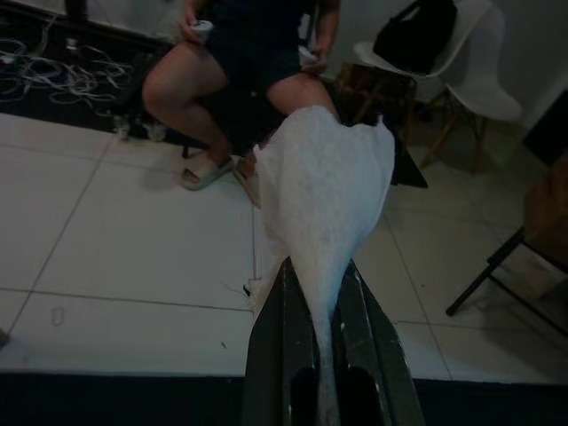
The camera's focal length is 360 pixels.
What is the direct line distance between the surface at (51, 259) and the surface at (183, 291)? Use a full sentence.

The straight-line distance between the surface at (51, 259) and the surface at (183, 291) is 350 mm.

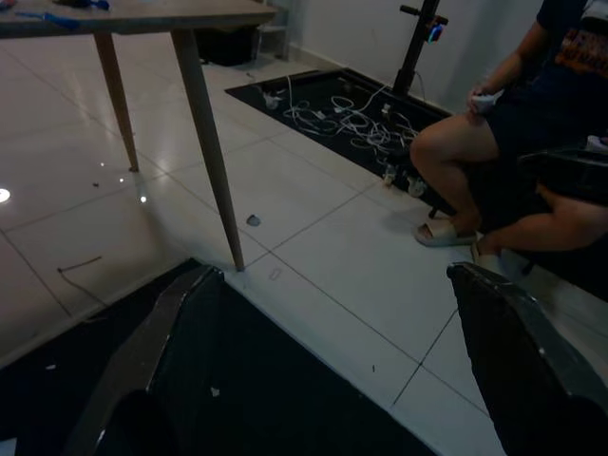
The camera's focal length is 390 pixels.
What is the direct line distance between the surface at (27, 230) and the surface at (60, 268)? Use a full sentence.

The straight-line distance between the surface at (27, 230) and the surface at (60, 268) is 201 mm.

